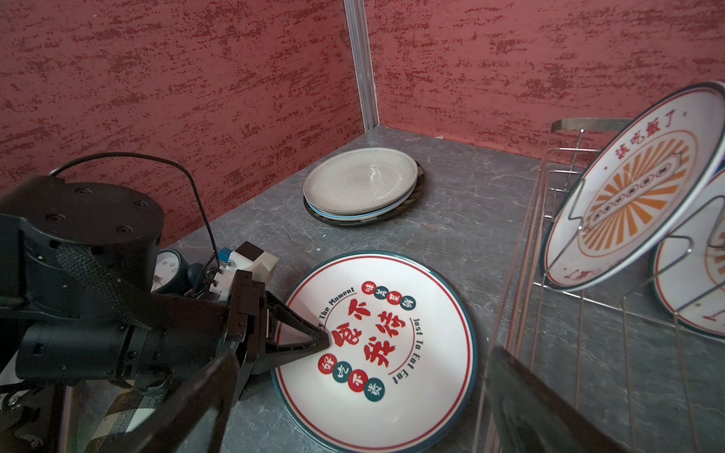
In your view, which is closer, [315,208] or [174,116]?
[315,208]

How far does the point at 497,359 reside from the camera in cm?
8.6

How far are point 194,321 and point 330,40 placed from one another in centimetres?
64.4

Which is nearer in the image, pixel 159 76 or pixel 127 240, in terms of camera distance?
pixel 127 240

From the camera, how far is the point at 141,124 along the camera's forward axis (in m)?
0.444

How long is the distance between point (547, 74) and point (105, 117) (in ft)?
2.376

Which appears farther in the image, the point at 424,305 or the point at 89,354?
the point at 424,305

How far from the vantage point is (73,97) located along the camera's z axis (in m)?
0.383

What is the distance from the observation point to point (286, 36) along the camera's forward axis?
0.550m

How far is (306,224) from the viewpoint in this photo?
1.501ft

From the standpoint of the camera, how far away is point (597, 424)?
195mm

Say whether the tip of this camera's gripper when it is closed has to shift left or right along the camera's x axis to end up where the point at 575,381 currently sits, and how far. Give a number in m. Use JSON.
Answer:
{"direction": "right", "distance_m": 0.187}

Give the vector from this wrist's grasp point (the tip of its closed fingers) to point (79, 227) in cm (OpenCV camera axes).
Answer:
(-14.3, -4.7, 3.8)

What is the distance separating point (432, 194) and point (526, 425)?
1.305 ft

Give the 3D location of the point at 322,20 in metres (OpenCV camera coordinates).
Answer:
(-0.082, -0.434, 0.590)

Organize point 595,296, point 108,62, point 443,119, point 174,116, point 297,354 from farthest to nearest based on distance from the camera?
point 443,119 → point 174,116 → point 108,62 → point 595,296 → point 297,354

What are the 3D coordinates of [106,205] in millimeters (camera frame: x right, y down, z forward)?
(-150, -8, 151)

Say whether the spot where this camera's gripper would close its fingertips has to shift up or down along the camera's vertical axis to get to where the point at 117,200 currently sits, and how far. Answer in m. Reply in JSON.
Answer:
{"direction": "up", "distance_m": 0.062}

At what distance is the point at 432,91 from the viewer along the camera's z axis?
1.943 feet

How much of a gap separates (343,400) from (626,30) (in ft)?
1.780

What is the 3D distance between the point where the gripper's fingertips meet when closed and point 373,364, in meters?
0.180

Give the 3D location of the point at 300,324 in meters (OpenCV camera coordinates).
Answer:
(-0.057, 0.095, 0.250)

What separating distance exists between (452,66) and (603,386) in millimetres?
531

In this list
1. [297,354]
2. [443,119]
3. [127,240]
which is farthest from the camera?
[443,119]

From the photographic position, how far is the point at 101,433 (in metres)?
0.224

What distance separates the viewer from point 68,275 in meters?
0.133

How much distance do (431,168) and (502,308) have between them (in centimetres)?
30.4
